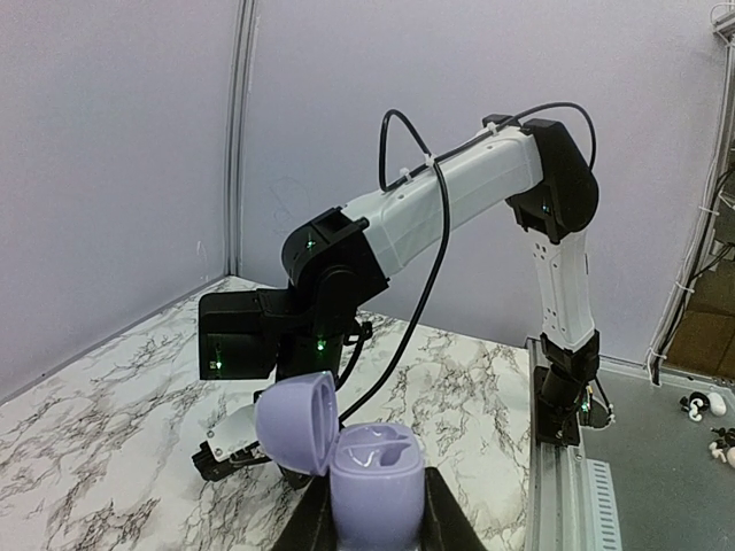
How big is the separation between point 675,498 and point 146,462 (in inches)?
27.42

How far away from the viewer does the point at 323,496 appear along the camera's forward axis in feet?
0.253

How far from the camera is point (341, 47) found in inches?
27.38

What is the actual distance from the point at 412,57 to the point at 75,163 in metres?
0.633

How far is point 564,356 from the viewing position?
487mm

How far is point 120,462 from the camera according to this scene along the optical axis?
36.1 centimetres

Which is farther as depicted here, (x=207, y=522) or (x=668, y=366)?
(x=668, y=366)

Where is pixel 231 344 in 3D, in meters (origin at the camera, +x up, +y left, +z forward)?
(-0.047, 0.110, 0.281)

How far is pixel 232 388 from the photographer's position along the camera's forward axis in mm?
531

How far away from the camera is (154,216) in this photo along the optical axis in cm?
67.7

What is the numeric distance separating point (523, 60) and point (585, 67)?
0.117 m

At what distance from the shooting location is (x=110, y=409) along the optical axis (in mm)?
437

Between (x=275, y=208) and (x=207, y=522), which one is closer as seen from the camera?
(x=207, y=522)

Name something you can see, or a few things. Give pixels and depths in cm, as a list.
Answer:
- pale lilac charging case (372, 489): 6.9 cm

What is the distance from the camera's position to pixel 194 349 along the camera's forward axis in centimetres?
60.5

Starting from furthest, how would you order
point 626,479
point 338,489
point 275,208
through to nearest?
point 275,208, point 626,479, point 338,489

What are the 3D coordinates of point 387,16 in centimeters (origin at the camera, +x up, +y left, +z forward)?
(52.7, -2.6, 64.3)

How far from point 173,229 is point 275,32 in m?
0.490
